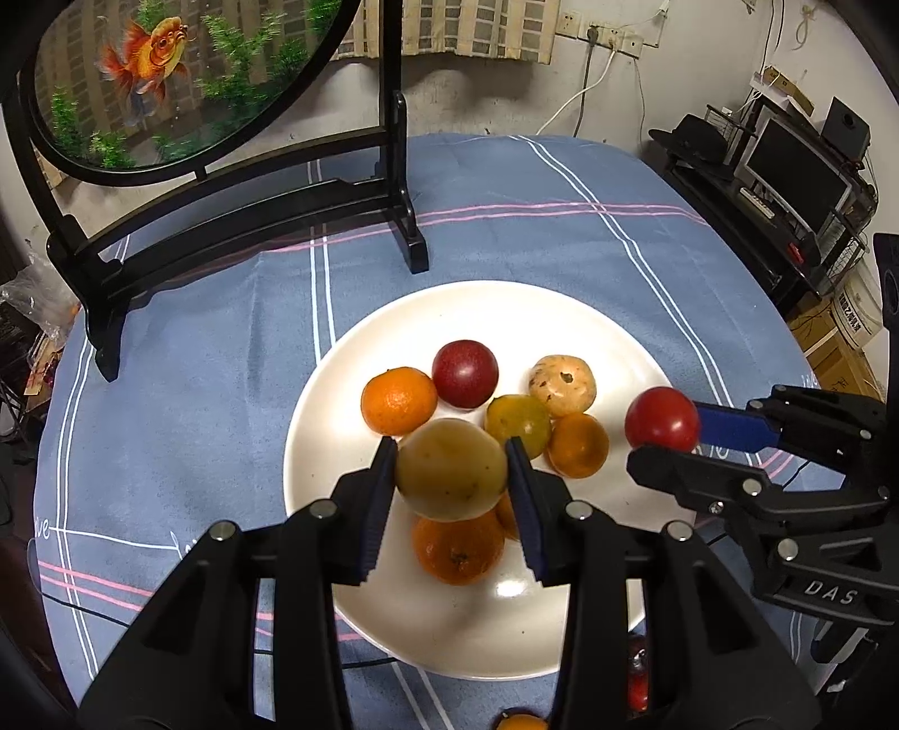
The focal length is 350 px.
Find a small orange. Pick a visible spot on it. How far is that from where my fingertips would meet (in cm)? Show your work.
Where the fingertips would meet: pixel (448, 446), depth ≈ 13.1 cm
Small orange: pixel (398, 401), depth ≈ 18.1 cm
Forward = object depth - fingertip depth = 18.1 - 13.1 = 5.0 cm
Right of the fingertips ≈ -2.7 cm
Down from the fingertips ≈ -1.1 cm
Straight-line distance = √(forward² + right² + down²) = √(5.0² + (-2.7)² + (-1.1)²) = 5.8 cm
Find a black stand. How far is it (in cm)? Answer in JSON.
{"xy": [257, 224], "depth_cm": 26.7}
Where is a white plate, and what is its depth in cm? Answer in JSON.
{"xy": [500, 627], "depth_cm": 14.6}
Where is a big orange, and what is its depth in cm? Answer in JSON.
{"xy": [457, 553], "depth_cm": 14.1}
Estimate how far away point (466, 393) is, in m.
0.199
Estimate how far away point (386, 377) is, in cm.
18.6
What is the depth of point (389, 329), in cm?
22.7
